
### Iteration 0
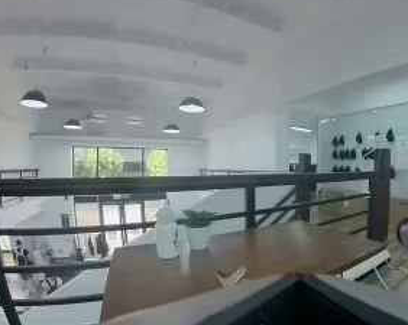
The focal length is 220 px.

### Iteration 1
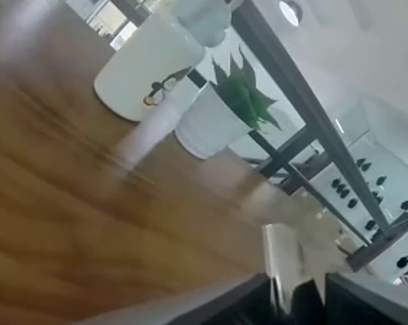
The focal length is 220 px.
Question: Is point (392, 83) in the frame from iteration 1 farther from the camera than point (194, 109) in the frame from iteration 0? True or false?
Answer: False.

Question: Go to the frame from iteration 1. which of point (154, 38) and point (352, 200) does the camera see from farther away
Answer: Point (352, 200).

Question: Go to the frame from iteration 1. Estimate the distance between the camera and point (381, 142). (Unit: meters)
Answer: 3.41 m.

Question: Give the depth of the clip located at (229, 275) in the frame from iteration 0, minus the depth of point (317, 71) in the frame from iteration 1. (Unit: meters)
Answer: -3.02 m.

